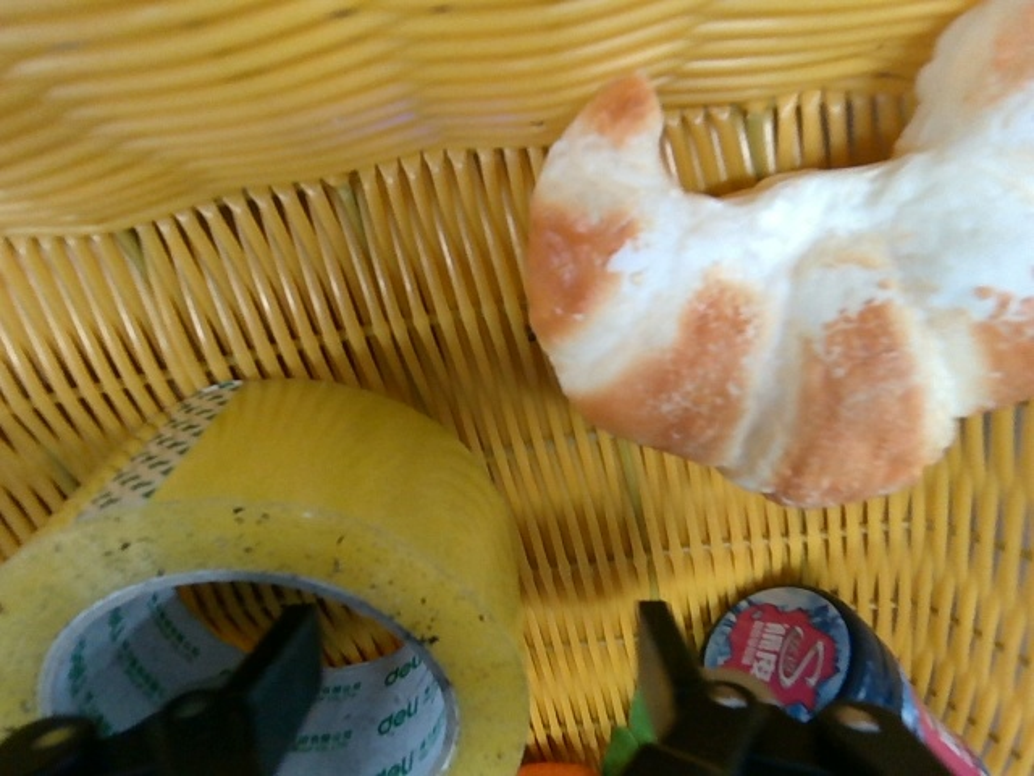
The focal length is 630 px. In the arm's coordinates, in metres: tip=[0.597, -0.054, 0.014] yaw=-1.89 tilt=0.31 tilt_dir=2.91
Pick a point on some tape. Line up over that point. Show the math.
Tape: pixel (309, 485)
Where the gripper would land: (479, 618)
Error right in the picture ~ -0.028 m
Error up in the picture ~ 0.061 m
Picture right, in the arm's axes = (cos(yaw), sin(yaw)) = (cos(-1.89), sin(-1.89)) = (-0.314, -0.949)
Picture up, in the arm's axes = (-sin(yaw), cos(yaw)) = (0.949, -0.314)
Move = error right * picture right + error up * picture up = -0.028 * (-0.314, -0.949) + 0.061 * (0.949, -0.314) = (0.067, 0.007) m
New position = tip + move = (0.597, -0.054) + (0.067, 0.007) = (0.664, -0.047) m
Distance to move = sqrt(0.067**2 + 0.007**2) = 0.067 m
Lined up before the move (within 0.02 m)? 0.067 >= 0.02, so no
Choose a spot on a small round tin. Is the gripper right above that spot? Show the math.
Small round tin: pixel (807, 663)
Where the gripper would land: (479, 618)
Error right in the picture ~ 0.082 m
Error up in the picture ~ -0.005 m
Picture right, in the arm's axes = (cos(yaw), sin(yaw)) = (cos(-1.89), sin(-1.89)) = (-0.314, -0.949)
Picture up, in the arm's axes = (-sin(yaw), cos(yaw)) = (0.949, -0.314)
Move = error right * picture right + error up * picture up = 0.082 * (-0.314, -0.949) + (-0.005) * (0.949, -0.314) = (-0.030, -0.076) m
New position = tip + move = (0.597, -0.054) + (-0.030, -0.076) = (0.567, -0.130) m
Distance to move = sqrt((-0.030)**2 + (-0.076)**2) = 0.082 m
Lined up (within 0.02 m)? 0.082 >= 0.02, so no
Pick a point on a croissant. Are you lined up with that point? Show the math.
Croissant: pixel (776, 358)
Where the gripper would land: (479, 618)
Error right in the picture ~ 0.051 m
Error up in the picture ~ 0.084 m
Picture right, in the arm's axes = (cos(yaw), sin(yaw)) = (cos(-1.89), sin(-1.89)) = (-0.314, -0.949)
Picture up, in the arm's axes = (-sin(yaw), cos(yaw)) = (0.949, -0.314)
Move = error right * picture right + error up * picture up = 0.051 * (-0.314, -0.949) + 0.084 * (0.949, -0.314) = (0.064, -0.075) m
New position = tip + move = (0.597, -0.054) + (0.064, -0.075) = (0.661, -0.129) m
Distance to move = sqrt(0.064**2 + (-0.075)**2) = 0.099 m
Lined up (within 0.02 m)? 0.099 >= 0.02, so no
